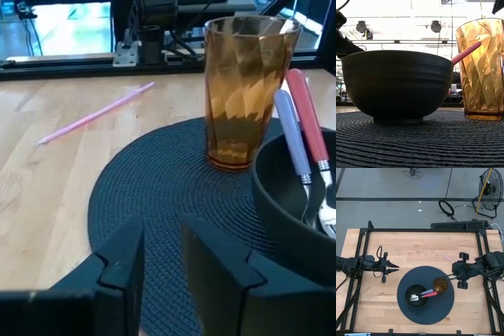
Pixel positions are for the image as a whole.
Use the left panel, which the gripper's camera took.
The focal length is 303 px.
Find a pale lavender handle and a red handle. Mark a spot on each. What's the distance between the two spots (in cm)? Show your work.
Pale lavender handle: pixel (291, 126), depth ≈ 27.8 cm
Red handle: pixel (311, 122), depth ≈ 28.1 cm
Difference across the image ≈ 2.1 cm
Depth difference = 28.1 − 27.8 = 0.3 cm
Total distance = √(difference across the image² + depth difference²) = √(2.1² + 0.3²) = 2.1 cm
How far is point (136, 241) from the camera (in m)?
0.08
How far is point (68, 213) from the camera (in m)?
0.33
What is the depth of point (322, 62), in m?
0.62
